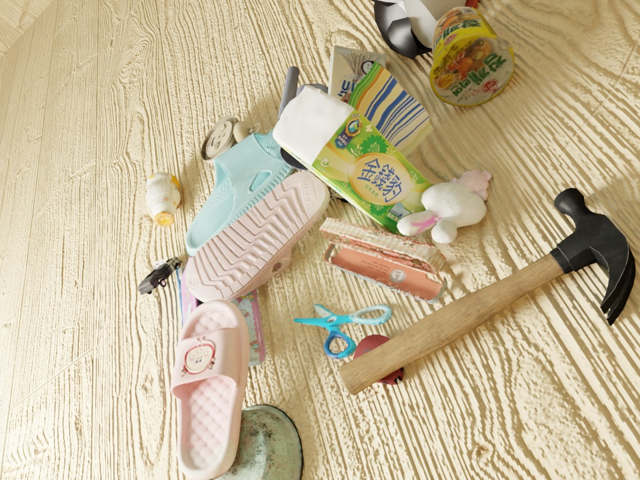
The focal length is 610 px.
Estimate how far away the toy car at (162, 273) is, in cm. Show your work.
Edges: (174, 257), (144, 294)
Physical span ≈ 7.9 cm
Span in the image = √((174 − 144)² + (294 − 257)²) = 48 px
Distance = focal length × physical span / span in the image = 610 × 7.9 / 48 = 100.4 cm
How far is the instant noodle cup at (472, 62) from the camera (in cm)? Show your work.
Edges: (470, 6), (470, 106)
Physical span ≈ 12.6 cm
Span in the image = 106 − 6 = 100 px
Distance = focal length × physical span / span in the image = 610 × 12.6 / 100 = 76.9 cm
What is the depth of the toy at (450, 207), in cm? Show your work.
Edges: (403, 235), (490, 172)
Physical span ≈ 12.2 cm
Span in the image = √((490 − 403)² + (235 − 172)²) = 107 px
Distance = focal length × physical span / span in the image = 610 × 12.2 / 107 = 69.6 cm
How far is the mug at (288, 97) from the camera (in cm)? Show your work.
Edges: (312, 83), (290, 166)
Physical span ≈ 12.6 cm
Span in the image = √((312 − 290)² + (166 − 83)²) = 86 px
Distance = focal length × physical span / span in the image = 610 × 12.6 / 86 = 89.4 cm
